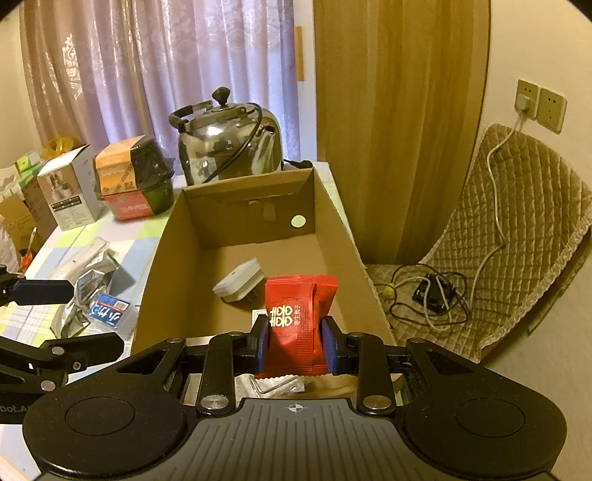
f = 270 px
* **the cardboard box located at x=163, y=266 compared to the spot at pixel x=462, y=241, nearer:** the cardboard box located at x=163, y=266
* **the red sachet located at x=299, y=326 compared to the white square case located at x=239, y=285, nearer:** the red sachet
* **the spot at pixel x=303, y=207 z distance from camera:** 17.6 inches
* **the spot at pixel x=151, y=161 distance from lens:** 19.2 inches
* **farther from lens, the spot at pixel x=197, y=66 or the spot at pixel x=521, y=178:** the spot at pixel x=197, y=66
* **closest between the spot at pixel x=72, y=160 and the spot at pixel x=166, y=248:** the spot at pixel x=166, y=248
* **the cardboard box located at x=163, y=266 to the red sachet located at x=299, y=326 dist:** 8.7 inches
